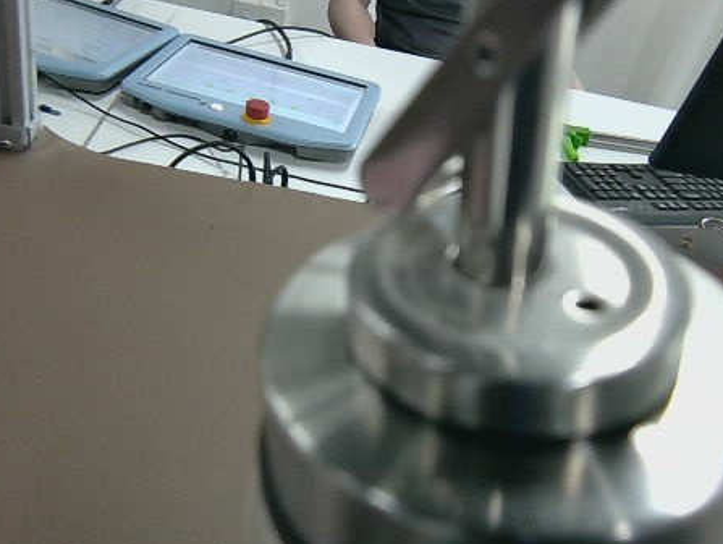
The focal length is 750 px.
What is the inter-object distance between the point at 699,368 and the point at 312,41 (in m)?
1.151

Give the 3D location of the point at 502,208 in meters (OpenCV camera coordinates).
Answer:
(0.027, -0.012, 0.140)

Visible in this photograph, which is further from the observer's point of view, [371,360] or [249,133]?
[249,133]

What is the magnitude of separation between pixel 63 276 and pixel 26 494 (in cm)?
17.5

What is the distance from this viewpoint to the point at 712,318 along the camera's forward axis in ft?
0.524

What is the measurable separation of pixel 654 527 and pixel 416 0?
1622 mm

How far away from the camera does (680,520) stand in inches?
5.00

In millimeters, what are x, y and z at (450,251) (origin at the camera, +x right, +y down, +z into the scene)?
(19, -4, 156)

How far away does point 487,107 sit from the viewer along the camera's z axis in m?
0.131

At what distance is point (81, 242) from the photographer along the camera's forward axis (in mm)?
549

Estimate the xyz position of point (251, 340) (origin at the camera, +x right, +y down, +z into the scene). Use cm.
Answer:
(-7.3, 4.5, 50.1)

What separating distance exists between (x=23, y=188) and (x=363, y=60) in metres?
0.725

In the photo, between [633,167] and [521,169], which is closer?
[521,169]

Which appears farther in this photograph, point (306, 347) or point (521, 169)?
point (306, 347)

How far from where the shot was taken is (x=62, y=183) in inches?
23.62

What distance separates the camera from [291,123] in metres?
0.916

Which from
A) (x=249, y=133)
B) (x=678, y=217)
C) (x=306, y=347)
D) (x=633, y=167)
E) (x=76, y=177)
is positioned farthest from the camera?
(x=633, y=167)

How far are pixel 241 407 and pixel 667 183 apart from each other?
0.797 m

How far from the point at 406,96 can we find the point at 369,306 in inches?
40.19

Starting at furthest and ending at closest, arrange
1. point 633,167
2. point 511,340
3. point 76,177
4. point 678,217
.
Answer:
1. point 633,167
2. point 678,217
3. point 76,177
4. point 511,340

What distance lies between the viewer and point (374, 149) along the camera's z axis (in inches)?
5.68

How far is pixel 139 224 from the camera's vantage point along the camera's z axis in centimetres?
57.9

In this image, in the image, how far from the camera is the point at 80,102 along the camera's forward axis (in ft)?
2.981
